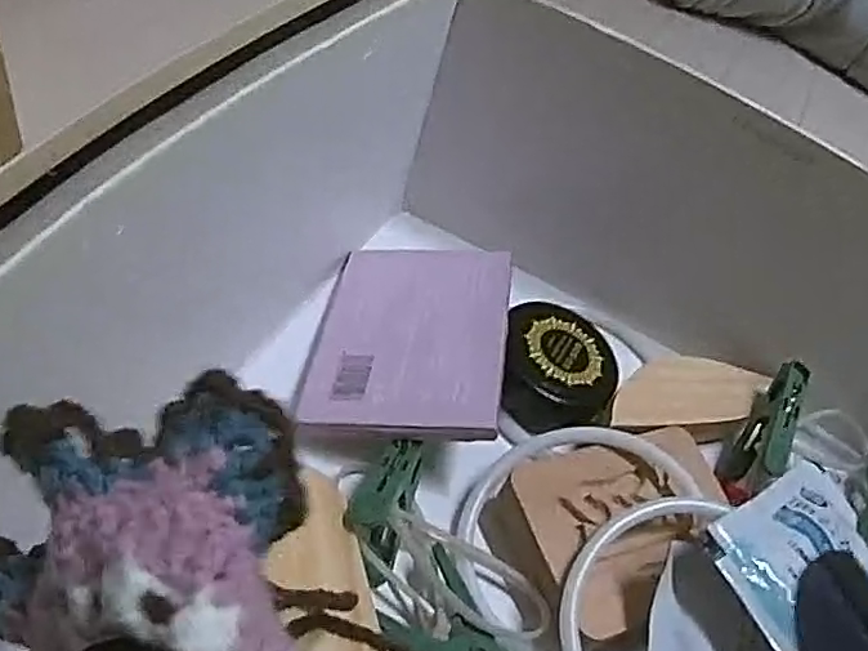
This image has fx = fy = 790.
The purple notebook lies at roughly 0.259 m from the camera.
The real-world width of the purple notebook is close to 0.064 m.
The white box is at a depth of 0.293 m.
